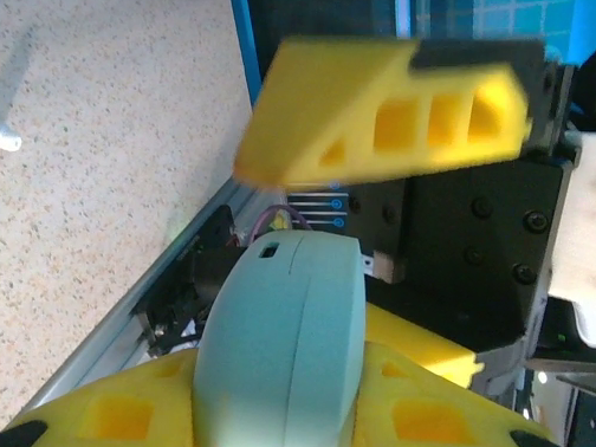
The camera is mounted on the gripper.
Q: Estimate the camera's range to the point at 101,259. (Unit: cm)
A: 37.2 centimetres or so.
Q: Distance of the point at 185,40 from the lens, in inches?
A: Approximately 18.9 inches.
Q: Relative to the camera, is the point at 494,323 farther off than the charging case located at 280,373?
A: Yep.
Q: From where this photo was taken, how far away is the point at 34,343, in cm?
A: I'd estimate 31.1 centimetres.
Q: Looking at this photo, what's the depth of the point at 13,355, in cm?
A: It's about 29.5 centimetres away.
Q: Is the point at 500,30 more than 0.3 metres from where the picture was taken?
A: Yep.
